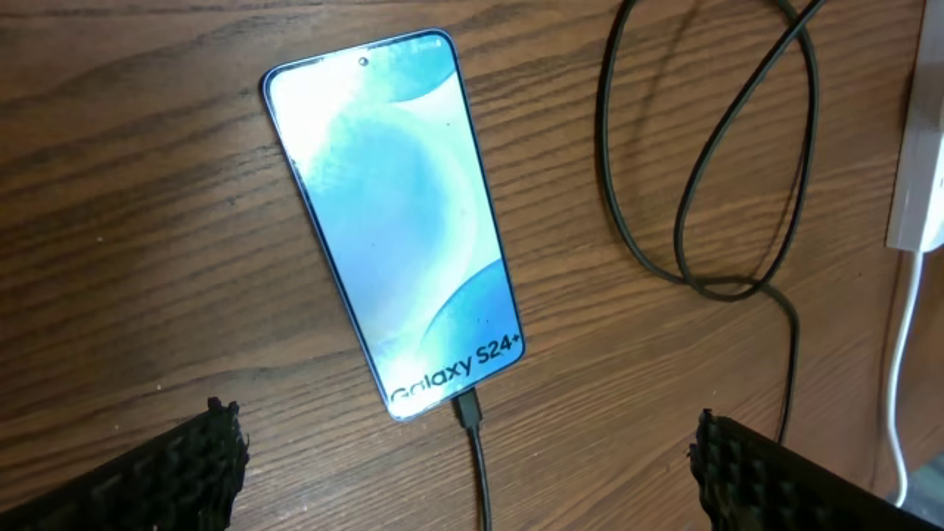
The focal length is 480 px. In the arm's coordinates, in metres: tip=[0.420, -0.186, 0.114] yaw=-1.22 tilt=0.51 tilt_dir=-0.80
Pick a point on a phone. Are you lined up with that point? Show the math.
Phone: at (369, 108)
Going straight down, the gripper lands at: (340, 284)
Offset right in the picture ≈ 0.013 m
Offset up in the picture ≈ 0.069 m
Picture right, in the arm's axes = (cos(yaw), sin(yaw)) = (cos(-1.22), sin(-1.22)) = (0.344, -0.939)
Picture up, in the arm's axes = (-sin(yaw), cos(yaw)) = (0.939, 0.344)
Move = offset right × picture right + offset up × picture up = 0.013 × (0.344, -0.939) + 0.069 × (0.939, 0.344) = (0.069, 0.012) m
Goal = tip + move = (0.420, -0.186) + (0.069, 0.012) = (0.489, -0.174) m
Distance to move = √(0.069² + 0.012²) = 0.070 m
Lined up (within 0.02 m)? 0.070 ≥ 0.02, so no
